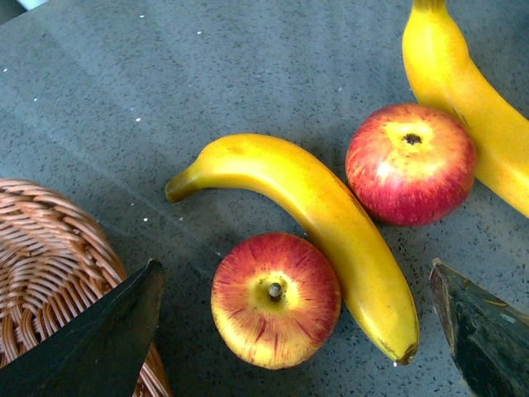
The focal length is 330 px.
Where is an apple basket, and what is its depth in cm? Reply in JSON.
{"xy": [59, 264], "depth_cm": 24.1}
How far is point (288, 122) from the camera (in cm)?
26.8
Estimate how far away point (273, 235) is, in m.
0.177
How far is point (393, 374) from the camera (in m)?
0.192
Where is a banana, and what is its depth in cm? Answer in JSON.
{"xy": [269, 165], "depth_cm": 21.2}
